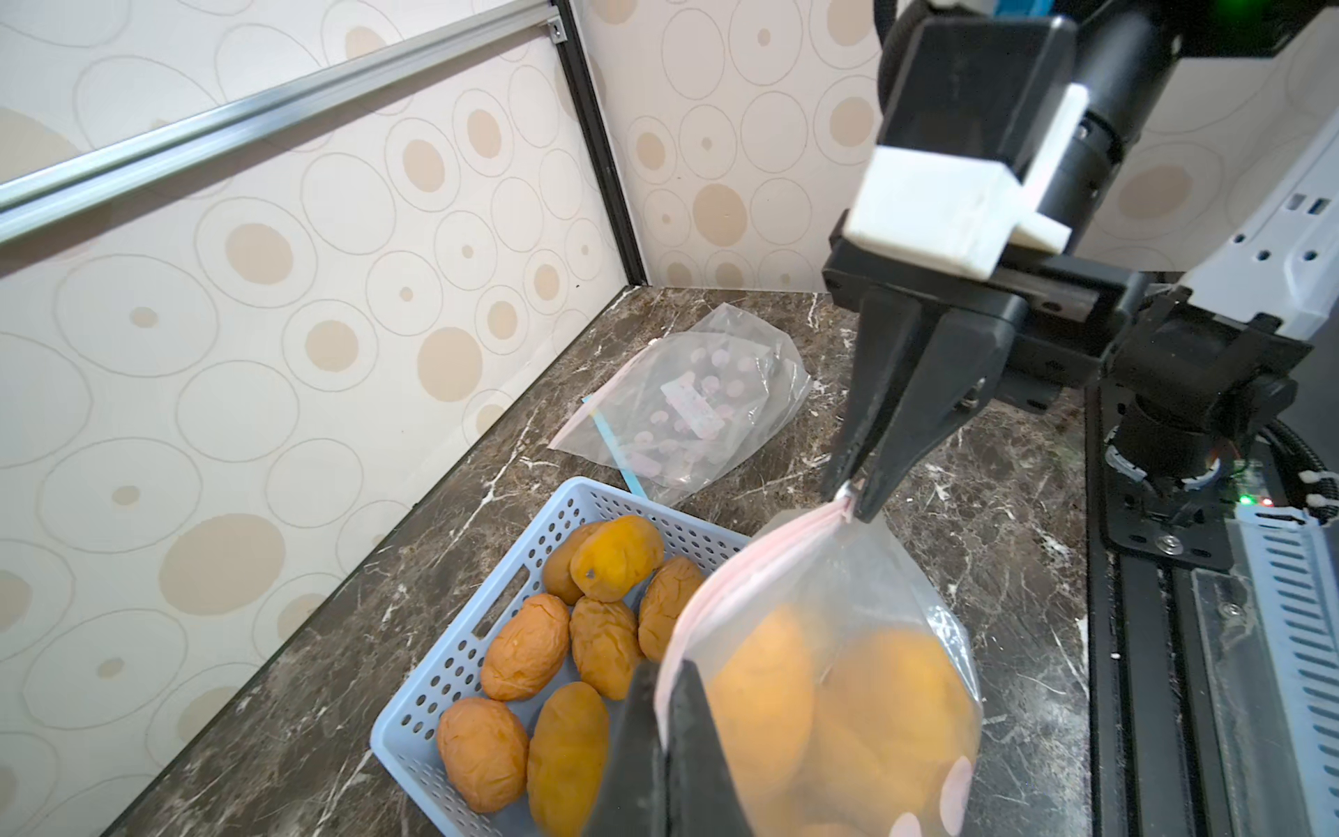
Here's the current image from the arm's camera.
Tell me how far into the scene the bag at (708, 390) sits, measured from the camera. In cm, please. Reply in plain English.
In camera coordinates, the bag at (708, 390) has a depth of 64.5 cm.
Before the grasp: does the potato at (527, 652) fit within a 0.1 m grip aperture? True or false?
True.
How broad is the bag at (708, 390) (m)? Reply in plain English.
The bag at (708, 390) has a width of 0.268 m.
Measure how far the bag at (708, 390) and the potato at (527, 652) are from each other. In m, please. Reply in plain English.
The actual distance between the bag at (708, 390) and the potato at (527, 652) is close to 0.377 m.
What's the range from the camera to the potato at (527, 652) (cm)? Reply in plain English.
The distance between the lens and the potato at (527, 652) is 39.2 cm.
